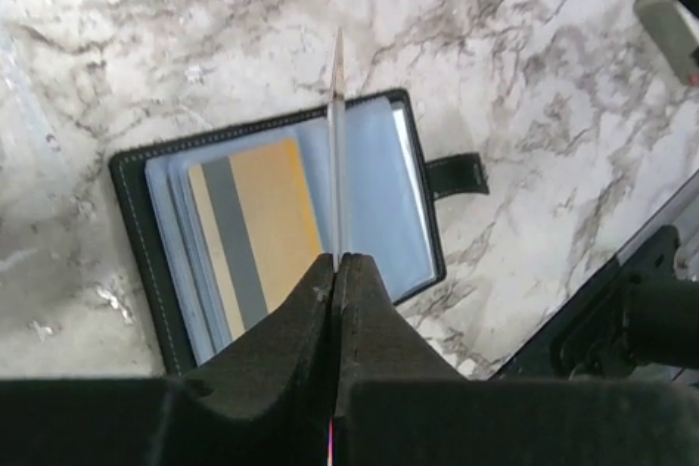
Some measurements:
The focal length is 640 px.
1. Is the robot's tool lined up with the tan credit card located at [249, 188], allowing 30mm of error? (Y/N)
N
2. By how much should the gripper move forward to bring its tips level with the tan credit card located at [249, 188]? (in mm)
82mm
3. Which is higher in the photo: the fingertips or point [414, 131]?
point [414, 131]
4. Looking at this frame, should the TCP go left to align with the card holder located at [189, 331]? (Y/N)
Y
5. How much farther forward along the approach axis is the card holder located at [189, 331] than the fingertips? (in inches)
1.2in
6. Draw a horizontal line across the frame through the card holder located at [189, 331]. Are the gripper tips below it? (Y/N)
N
